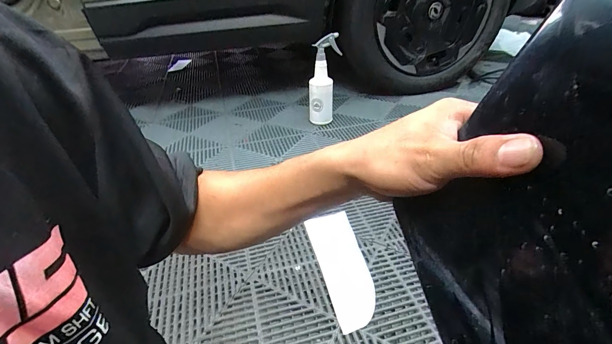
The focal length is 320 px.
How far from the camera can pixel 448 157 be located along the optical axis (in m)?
0.186

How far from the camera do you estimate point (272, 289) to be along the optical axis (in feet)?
2.023

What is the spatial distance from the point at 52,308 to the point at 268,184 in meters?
0.167

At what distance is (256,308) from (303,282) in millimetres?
102

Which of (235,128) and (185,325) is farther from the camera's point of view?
(235,128)

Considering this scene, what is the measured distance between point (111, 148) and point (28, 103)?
0.201 ft

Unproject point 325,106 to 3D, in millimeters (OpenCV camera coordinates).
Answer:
(70, -233, 1136)

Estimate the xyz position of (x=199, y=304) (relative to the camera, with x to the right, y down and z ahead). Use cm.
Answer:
(-20.0, 24.8, 60.0)

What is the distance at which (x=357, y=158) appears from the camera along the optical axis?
22.9 centimetres

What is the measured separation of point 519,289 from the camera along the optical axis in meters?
0.164

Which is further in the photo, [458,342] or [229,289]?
[229,289]

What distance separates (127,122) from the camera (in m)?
0.244

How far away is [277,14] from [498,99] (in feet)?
3.868

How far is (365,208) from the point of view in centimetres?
79.3

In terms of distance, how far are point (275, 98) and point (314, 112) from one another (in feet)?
0.935

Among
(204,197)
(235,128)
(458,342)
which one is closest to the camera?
(458,342)

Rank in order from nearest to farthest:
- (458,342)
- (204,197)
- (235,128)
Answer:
(458,342)
(204,197)
(235,128)

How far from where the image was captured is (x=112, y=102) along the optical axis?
0.766 feet

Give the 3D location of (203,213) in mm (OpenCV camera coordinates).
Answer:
(-103, 42, 321)

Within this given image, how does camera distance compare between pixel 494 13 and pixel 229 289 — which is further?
pixel 494 13

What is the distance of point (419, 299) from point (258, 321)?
0.965 feet

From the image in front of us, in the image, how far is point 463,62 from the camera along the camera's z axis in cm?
132.7

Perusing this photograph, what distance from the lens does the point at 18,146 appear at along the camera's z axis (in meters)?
0.177
